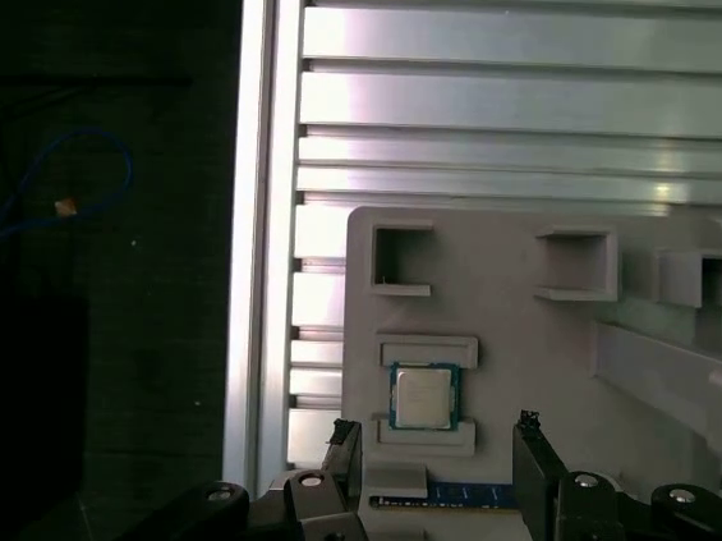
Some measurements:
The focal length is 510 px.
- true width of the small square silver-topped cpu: 3.5 centimeters
